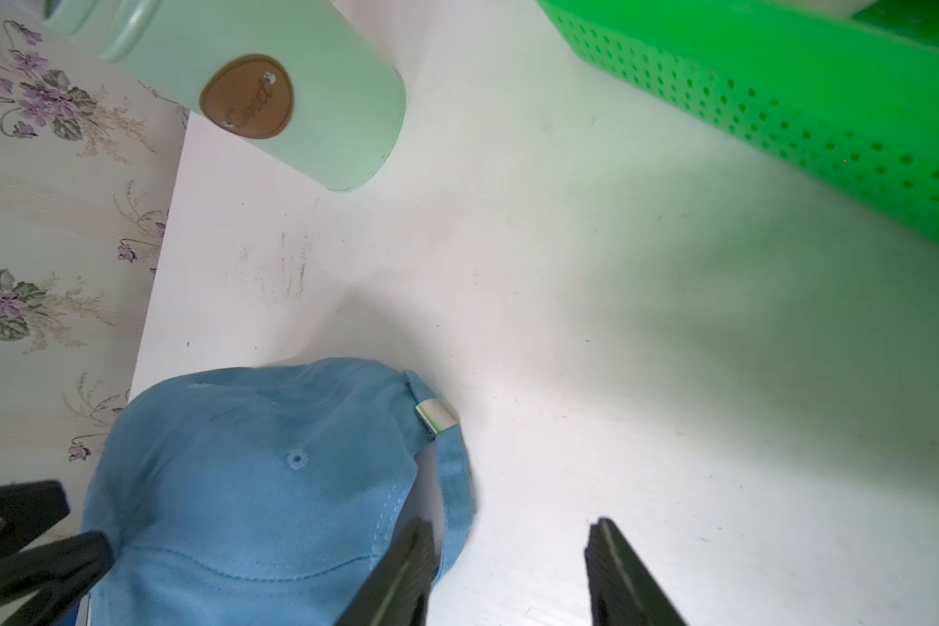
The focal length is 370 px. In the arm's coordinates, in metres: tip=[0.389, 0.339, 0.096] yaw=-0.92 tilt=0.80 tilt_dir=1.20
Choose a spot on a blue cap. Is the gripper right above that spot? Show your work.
Blue cap: pixel (255, 476)
Where the gripper would land: (595, 479)
Error right in the image ≈ -0.106 m
Error up in the image ≈ 0.005 m
Image right, in the arm's axes = (cos(yaw), sin(yaw)) = (cos(-0.92), sin(-0.92)) = (0.606, -0.796)
Image up, in the arm's axes = (-sin(yaw), cos(yaw)) = (0.796, 0.606)
Move = error right × image right + error up × image up = -0.106 × (0.606, -0.796) + 0.005 × (0.796, 0.606) = (-0.060, 0.087) m
Goal = tip + move = (0.389, 0.339) + (-0.060, 0.087) = (0.329, 0.426) m
Length of the move = √((-0.060)² + 0.087²) = 0.106 m
Lined up (within 0.02 m)? 0.106 ≥ 0.02, so no
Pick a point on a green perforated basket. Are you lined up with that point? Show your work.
Green perforated basket: pixel (921, 158)
Where the gripper would land: (595, 479)
Error right in the image ≈ 0.106 m
Error up in the image ≈ 0.094 m
Image right, in the arm's axes = (cos(yaw), sin(yaw)) = (cos(-0.92), sin(-0.92)) = (0.606, -0.796)
Image up, in the arm's axes = (-sin(yaw), cos(yaw)) = (0.796, 0.606)
Move = error right × image right + error up × image up = 0.106 × (0.606, -0.796) + 0.094 × (0.796, 0.606) = (0.139, -0.027) m
Goal = tip + move = (0.389, 0.339) + (0.139, -0.027) = (0.528, 0.312) m
Length of the move = √(0.139² + (-0.027)²) = 0.142 m
Lined up (within 0.02 m)? 0.142 ≥ 0.02, so no
